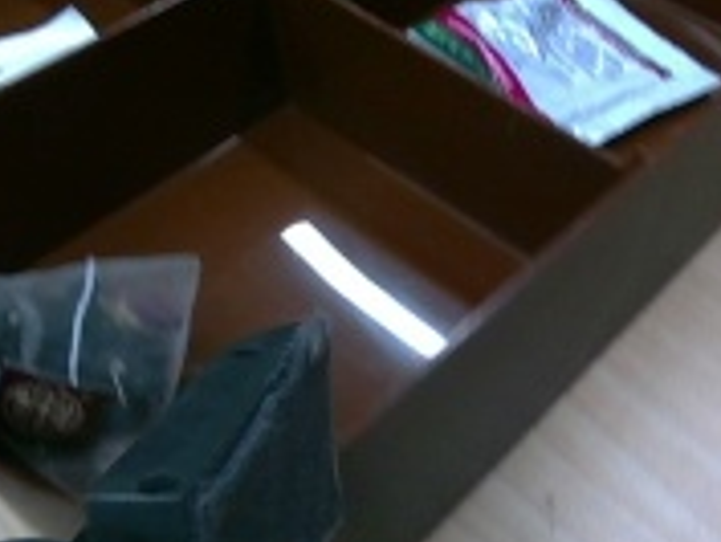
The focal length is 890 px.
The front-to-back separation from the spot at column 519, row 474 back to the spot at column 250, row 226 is 51 mm.
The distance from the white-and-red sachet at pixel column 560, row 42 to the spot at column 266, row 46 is 89 mm.
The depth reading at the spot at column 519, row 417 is 193 mm.
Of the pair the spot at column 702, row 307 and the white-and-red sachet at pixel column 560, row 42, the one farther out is the white-and-red sachet at pixel column 560, row 42.
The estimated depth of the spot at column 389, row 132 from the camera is 247 mm.
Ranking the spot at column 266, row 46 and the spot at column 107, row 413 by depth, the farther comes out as the spot at column 266, row 46.
